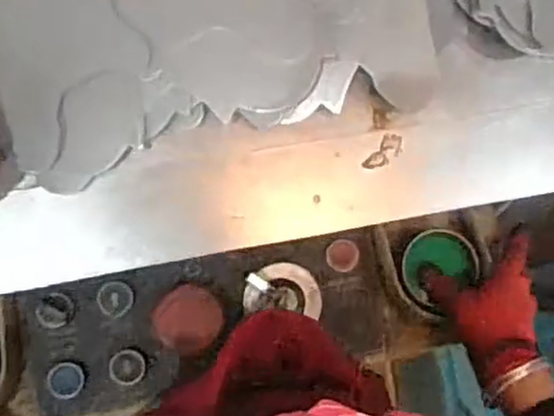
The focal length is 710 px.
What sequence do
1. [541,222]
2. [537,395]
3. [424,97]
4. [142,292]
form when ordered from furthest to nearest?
[541,222], [142,292], [424,97], [537,395]

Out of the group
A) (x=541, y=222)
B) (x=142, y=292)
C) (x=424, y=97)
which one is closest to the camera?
(x=424, y=97)

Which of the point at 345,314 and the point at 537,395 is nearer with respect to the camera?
the point at 537,395

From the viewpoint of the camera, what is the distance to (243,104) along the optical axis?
1.772 feet

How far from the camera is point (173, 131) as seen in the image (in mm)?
542

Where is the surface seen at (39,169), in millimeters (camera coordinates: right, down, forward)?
(-170, -27, 539)

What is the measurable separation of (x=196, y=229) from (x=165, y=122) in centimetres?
8.2

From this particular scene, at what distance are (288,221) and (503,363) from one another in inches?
7.87

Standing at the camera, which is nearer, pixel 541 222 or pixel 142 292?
pixel 142 292

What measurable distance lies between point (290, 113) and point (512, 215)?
1036mm

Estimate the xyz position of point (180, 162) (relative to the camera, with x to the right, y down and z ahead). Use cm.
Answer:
(-7.0, -3.3, 54.6)

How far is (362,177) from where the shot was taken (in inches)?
22.26

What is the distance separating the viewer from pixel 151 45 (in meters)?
0.526

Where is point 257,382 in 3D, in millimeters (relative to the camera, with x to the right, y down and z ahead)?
(-13, 123, 499)

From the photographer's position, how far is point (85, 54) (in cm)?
52.9

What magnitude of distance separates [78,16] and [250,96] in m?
0.129

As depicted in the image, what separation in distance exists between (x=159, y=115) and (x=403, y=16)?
19.4 centimetres

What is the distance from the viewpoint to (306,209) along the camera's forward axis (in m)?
0.561

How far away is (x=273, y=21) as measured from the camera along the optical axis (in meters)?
0.528

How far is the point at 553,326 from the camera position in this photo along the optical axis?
2.768ft

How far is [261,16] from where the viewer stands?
1.727 ft

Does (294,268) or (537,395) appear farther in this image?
(294,268)

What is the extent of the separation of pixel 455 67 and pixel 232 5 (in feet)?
0.591
